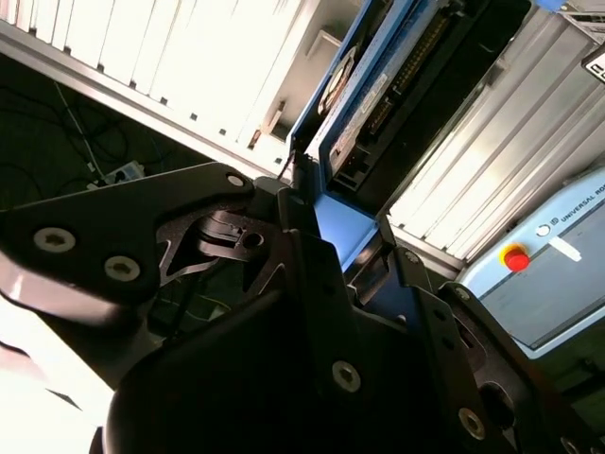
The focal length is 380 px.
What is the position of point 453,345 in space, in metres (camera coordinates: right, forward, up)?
(0.036, 0.088, -0.028)

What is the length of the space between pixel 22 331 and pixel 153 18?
436mm

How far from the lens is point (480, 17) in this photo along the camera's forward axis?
10.2 centimetres

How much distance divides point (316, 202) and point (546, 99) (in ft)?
1.47

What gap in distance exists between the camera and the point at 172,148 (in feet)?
4.35

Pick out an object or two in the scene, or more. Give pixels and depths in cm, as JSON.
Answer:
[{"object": "disk", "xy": [397, 85], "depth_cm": 11.5}]

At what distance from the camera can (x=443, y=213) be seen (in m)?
0.52

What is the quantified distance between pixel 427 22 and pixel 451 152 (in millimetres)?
399

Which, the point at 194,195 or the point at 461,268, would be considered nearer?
the point at 194,195

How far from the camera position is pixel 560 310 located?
56.0 cm

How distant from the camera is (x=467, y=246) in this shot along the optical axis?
0.55 meters

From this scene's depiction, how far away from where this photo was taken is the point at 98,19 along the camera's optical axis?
410mm

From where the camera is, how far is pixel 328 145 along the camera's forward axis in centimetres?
15.2

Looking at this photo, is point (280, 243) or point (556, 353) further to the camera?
point (556, 353)

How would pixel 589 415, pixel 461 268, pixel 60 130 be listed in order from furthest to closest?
1. pixel 589 415
2. pixel 60 130
3. pixel 461 268

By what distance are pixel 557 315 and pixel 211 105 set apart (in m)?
0.59

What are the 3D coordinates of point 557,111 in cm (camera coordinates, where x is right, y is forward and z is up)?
(30.9, 44.6, 13.7)

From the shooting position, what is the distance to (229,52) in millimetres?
424
